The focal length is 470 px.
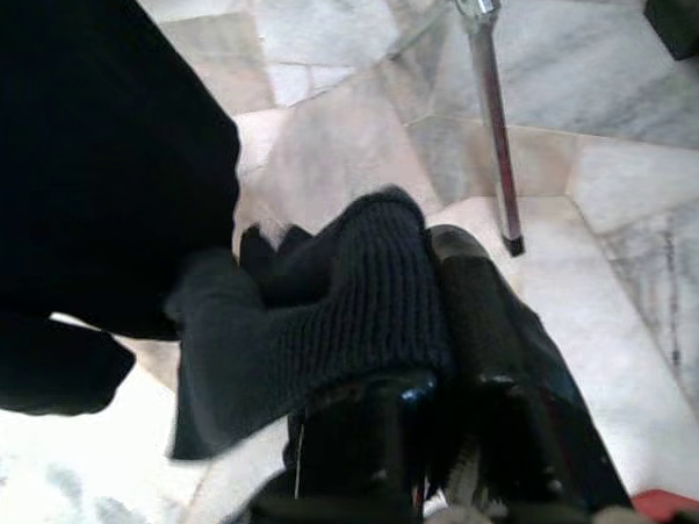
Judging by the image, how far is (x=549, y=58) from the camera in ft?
2.83

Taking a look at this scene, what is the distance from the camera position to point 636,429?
0.65 meters

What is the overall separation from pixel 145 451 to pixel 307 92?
68.3cm

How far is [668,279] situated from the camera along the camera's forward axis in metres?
0.71

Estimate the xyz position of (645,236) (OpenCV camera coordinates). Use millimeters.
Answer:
(469, -41, 742)

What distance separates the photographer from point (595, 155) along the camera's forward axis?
80.0cm

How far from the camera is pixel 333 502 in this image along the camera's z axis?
0.221ft

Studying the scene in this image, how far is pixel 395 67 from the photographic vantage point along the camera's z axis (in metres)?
0.88

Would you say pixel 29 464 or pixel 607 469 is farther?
pixel 29 464

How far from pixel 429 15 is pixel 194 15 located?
0.50 meters

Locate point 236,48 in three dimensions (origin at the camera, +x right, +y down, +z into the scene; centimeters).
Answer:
(-23.2, -43.7, 93.6)

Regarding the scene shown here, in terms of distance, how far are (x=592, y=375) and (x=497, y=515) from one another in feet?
2.32

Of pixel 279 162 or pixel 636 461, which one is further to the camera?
pixel 279 162

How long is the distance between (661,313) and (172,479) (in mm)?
772

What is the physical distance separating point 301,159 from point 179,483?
22.24 inches

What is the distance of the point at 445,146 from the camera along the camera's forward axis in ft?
2.70

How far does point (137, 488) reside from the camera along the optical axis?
70.0cm

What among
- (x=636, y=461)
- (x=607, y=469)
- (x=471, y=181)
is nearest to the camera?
(x=607, y=469)

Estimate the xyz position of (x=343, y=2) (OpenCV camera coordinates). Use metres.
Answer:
(-0.013, -0.533, 0.941)

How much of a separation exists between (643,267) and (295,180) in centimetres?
58.6

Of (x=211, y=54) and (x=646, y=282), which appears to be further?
(x=211, y=54)

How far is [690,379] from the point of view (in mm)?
666

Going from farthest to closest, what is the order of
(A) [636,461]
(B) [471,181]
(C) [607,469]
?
(B) [471,181] > (A) [636,461] > (C) [607,469]
